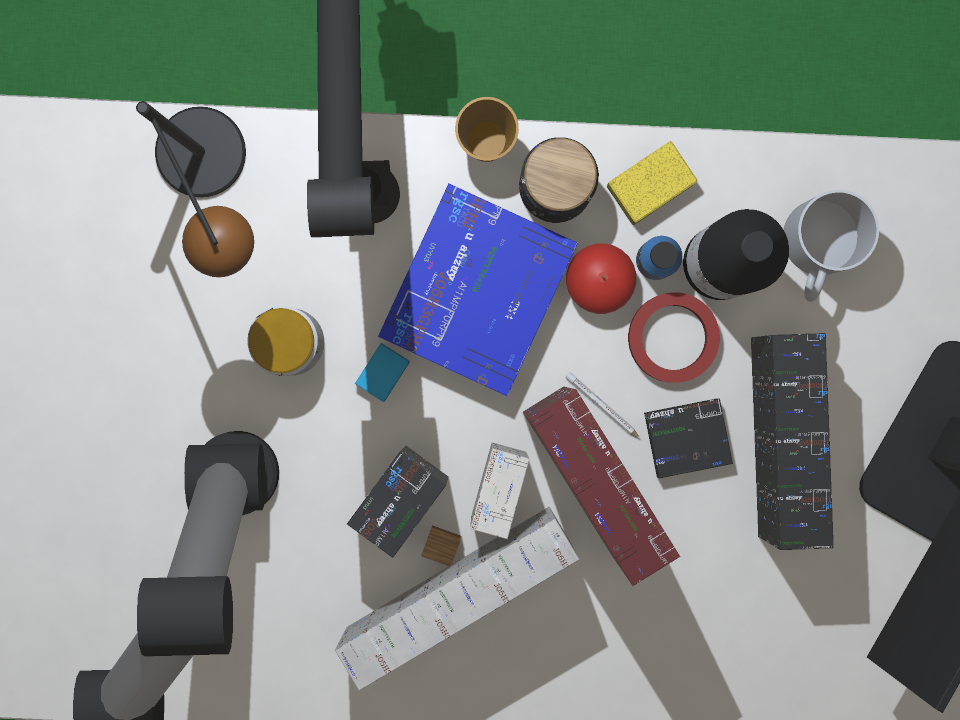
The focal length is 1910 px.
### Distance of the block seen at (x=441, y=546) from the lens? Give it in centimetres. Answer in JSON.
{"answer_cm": 222}

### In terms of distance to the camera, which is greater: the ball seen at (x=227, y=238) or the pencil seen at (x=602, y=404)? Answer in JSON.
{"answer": "pencil"}

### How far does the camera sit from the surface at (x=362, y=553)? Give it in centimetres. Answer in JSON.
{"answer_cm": 225}

